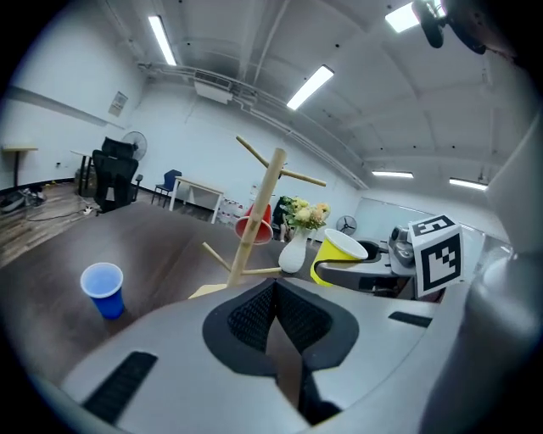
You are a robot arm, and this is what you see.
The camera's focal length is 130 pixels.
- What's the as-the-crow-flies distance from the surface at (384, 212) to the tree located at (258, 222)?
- Roughly 496 cm.
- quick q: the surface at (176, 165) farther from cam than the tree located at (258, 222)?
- Yes.
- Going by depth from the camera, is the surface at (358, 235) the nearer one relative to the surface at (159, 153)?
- No.
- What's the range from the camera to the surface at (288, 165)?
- Roughly 351 cm.
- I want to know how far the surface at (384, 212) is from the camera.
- Roughly 345 cm.
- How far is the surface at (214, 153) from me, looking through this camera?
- Roughly 285 cm.
